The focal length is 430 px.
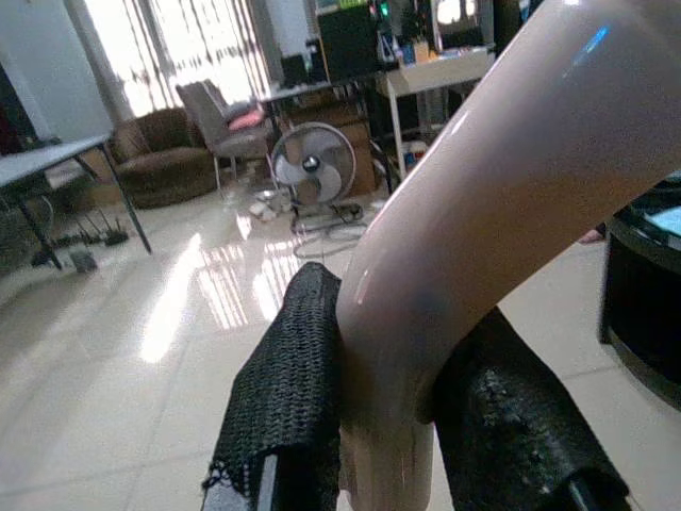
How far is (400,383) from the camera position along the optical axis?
71 millimetres

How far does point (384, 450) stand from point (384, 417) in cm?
1.1

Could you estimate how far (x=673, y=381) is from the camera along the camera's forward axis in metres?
0.892

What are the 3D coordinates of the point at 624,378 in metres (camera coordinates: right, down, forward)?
(0.663, 0.295, 0.998)

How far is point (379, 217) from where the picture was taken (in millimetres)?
74

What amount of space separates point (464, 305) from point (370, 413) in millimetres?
28

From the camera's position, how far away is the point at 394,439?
0.080 meters

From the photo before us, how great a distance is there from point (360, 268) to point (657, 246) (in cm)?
98.3

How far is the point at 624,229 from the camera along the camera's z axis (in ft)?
2.948

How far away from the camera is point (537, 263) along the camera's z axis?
0.065 metres

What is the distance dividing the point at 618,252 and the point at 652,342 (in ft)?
0.706

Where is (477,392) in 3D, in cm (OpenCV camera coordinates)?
(1.9, 2.0, 6.0)

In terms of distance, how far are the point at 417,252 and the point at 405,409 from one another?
29 millimetres

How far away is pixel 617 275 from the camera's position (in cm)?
101.5

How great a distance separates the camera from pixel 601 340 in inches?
43.57

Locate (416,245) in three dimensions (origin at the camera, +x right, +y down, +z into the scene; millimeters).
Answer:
(11, -1, 63)

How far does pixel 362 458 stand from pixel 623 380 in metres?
1.146

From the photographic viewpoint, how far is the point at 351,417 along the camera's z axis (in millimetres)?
77
